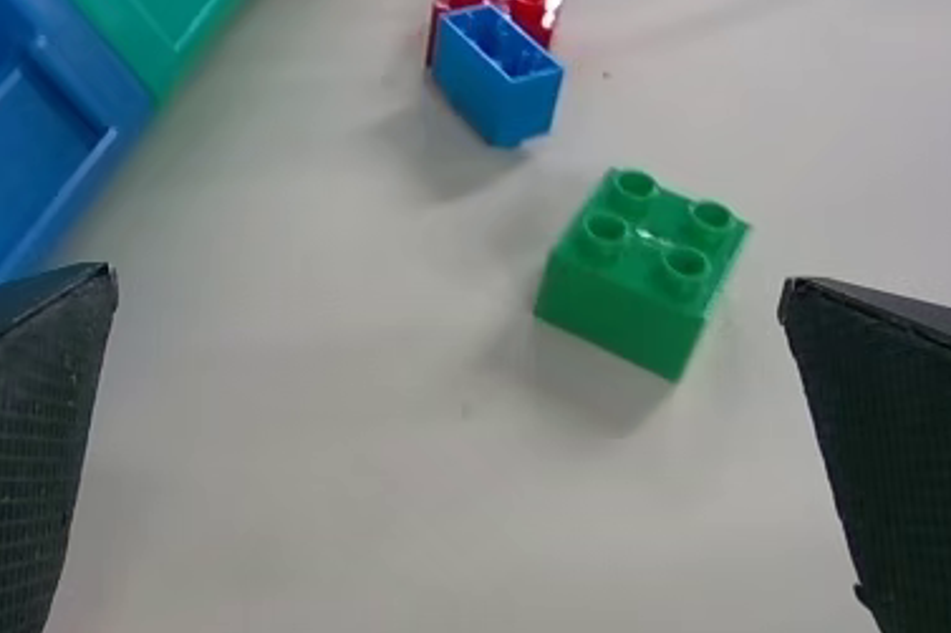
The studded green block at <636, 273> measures 3 cm across.
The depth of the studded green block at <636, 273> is 19 cm.
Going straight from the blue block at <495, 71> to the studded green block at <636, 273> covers 6 cm.
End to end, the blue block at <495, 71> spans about 4 cm.
